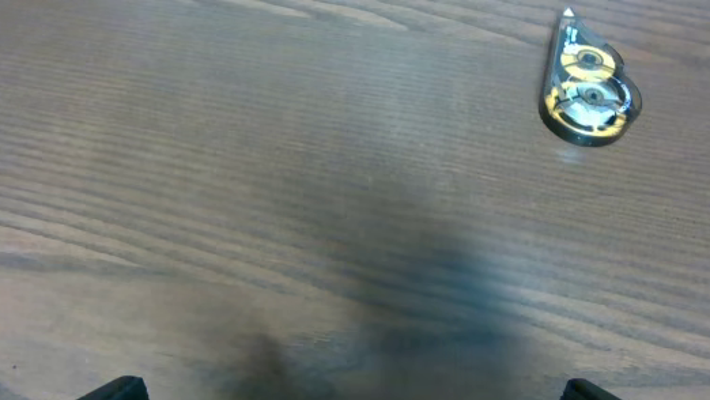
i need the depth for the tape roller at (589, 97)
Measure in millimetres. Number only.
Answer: 225
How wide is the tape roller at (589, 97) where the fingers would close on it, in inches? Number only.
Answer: 2.2
